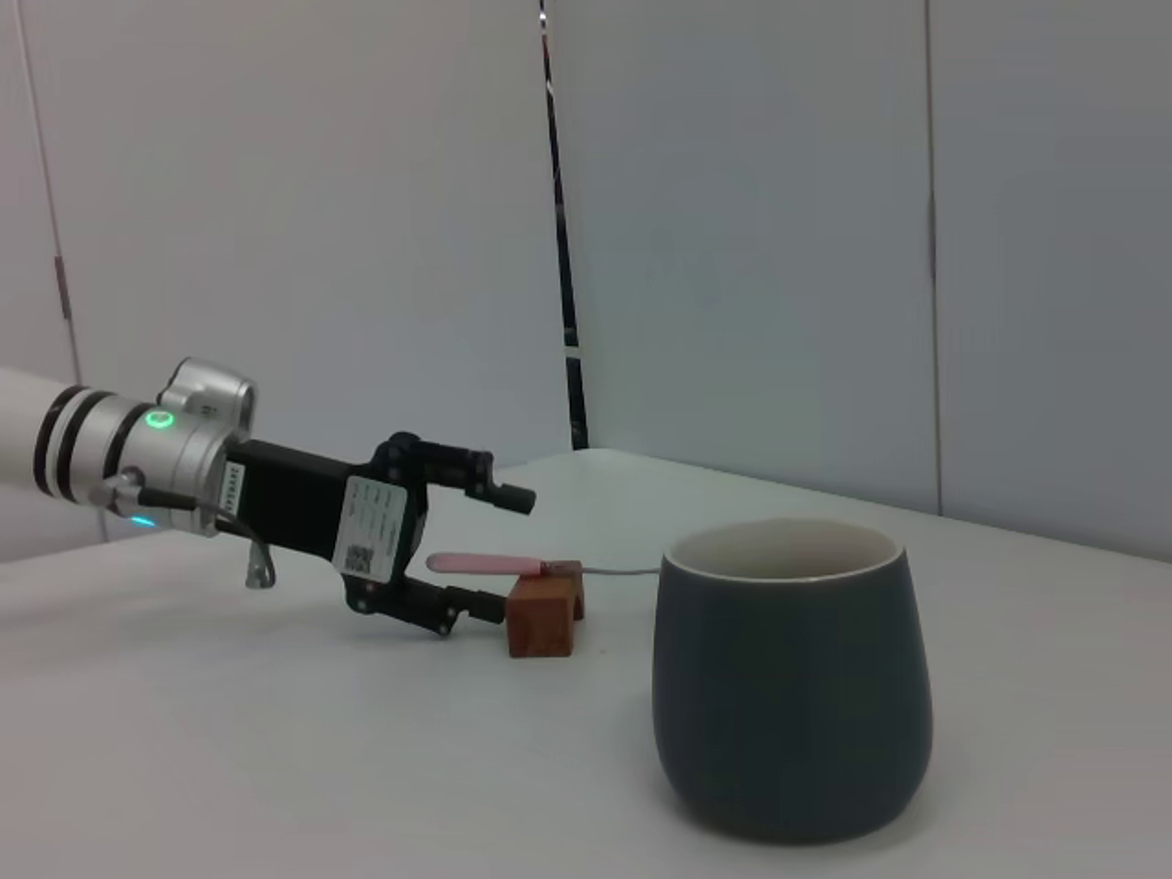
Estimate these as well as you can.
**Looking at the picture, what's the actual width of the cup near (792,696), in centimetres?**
~9.2 centimetres.

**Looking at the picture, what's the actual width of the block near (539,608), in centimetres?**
~3.3 centimetres.

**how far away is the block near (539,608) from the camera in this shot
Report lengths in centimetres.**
~55.3 centimetres.

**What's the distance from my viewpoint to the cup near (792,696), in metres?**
~0.354 metres.

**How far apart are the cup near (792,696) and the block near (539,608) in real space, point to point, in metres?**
~0.219 metres.

